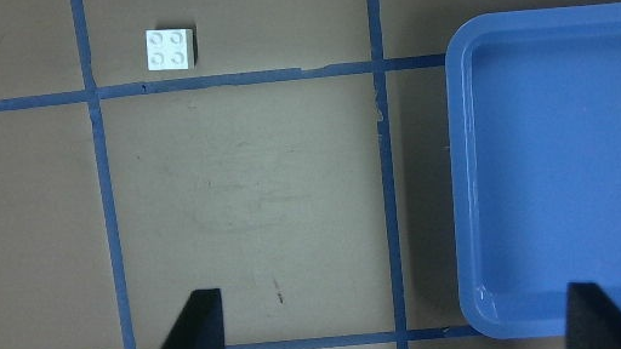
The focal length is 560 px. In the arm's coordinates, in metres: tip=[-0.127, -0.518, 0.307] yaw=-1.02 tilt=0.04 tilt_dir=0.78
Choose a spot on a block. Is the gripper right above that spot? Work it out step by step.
Block: at (169, 46)
Spot straight below the gripper: (367, 136)
Gap right in the image ≈ -0.158 m
Gap up in the image ≈ 0.079 m
Image right, in the arm's axes = (cos(yaw), sin(yaw)) = (cos(-1.02), sin(-1.02)) = (0.523, -0.852)
Image up, in the arm's axes = (-sin(yaw), cos(yaw)) = (0.852, 0.523)
Move = gap right * image right + gap up * image up = -0.158 * (0.523, -0.852) + 0.079 * (0.852, 0.523) = (-0.015, 0.176) m
Target = tip + move = (-0.127, -0.518) + (-0.015, 0.176) = (-0.142, -0.342) m
Distance to move = sqrt((-0.015)^2 + 0.176^2) = 0.177 m
Lined up (within 0.02 m)? 0.177 >= 0.02, so no
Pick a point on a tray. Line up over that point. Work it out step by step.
Tray: at (590, 112)
Spot straight below the gripper: (367, 136)
Gap right in the image ≈ 0.183 m
Gap up in the image ≈ 0.017 m
Image right, in the arm's axes = (cos(yaw), sin(yaw)) = (cos(-1.02), sin(-1.02)) = (0.523, -0.852)
Image up, in the arm's axes = (-sin(yaw), cos(yaw)) = (0.852, 0.523)
Move = gap right * image right + gap up * image up = 0.183 * (0.523, -0.852) + 0.017 * (0.852, 0.523) = (0.110, -0.147) m
Target = tip + move = (-0.127, -0.518) + (0.110, -0.147) = (-0.017, -0.665) m
Distance to move = sqrt(0.110^2 + (-0.147)^2) = 0.184 m
Already lined up (within 0.02 m)? 0.184 >= 0.02, so no
